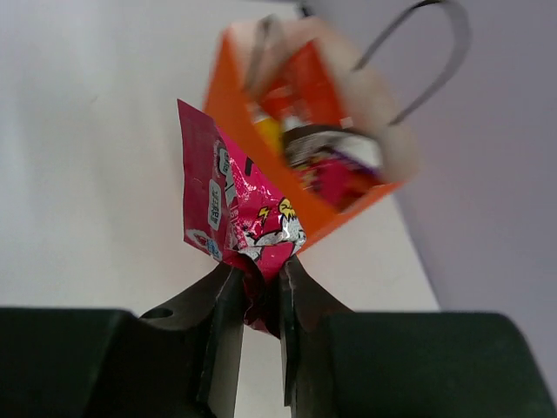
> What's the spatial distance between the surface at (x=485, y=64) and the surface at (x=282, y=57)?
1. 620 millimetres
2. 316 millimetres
2
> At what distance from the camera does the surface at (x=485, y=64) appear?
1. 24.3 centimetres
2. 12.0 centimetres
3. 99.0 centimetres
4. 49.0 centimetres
4
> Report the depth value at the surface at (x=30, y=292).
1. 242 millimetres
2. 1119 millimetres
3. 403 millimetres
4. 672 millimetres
3
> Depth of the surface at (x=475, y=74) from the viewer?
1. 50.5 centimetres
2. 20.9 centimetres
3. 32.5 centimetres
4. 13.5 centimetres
1
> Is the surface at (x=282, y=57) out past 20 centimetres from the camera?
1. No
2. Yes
2
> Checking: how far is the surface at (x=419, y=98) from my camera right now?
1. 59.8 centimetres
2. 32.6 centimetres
1
